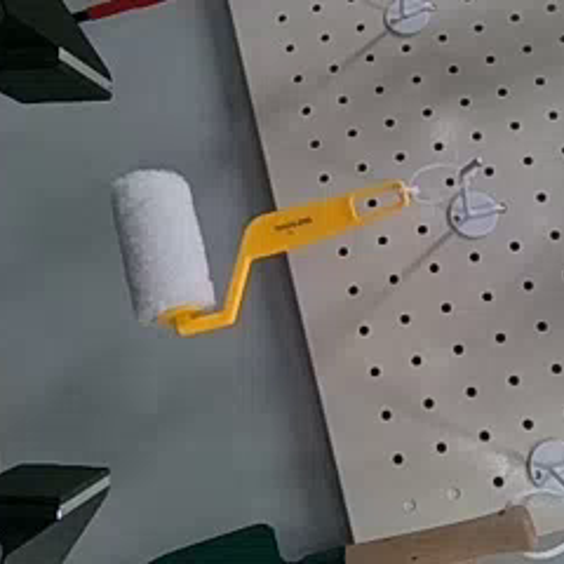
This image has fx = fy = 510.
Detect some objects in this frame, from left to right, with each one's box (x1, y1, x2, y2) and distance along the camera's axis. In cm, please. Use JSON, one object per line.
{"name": "yellow paint roller", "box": [113, 172, 411, 336], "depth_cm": 26.2}
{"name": "white hook", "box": [449, 157, 508, 240], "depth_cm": 35.6}

